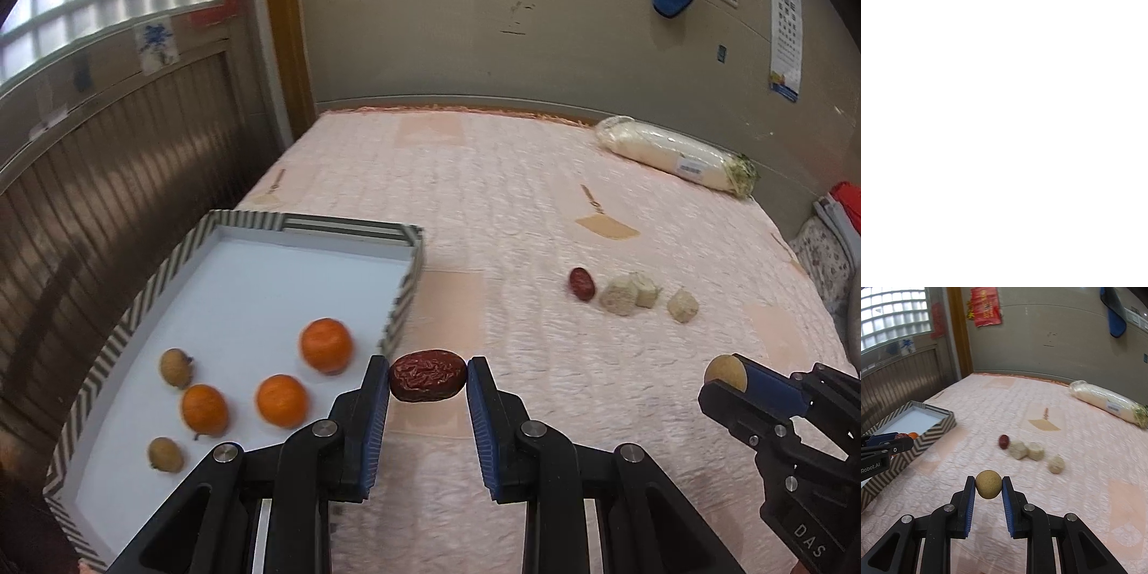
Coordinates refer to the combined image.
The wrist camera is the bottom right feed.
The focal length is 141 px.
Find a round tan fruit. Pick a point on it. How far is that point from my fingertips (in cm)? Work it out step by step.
Where the fingertips would meet: at (986, 484), depth: about 12.9 cm
Round tan fruit: at (989, 487), depth: about 10.8 cm
Forward = object depth - fingertip depth = 10.8 - 12.9 = -2.1 cm
Right of the fingertips: about 0.2 cm
Down from the fingertips: about -0.3 cm
Total distance = sqrt(forward^2 + right^2 + down^2) = sqrt((-2.1)^2 + 0.2^2 + (-0.3)^2) = 2.1 cm
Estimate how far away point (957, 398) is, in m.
0.443
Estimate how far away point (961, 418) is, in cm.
34.5
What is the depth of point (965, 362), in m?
0.739
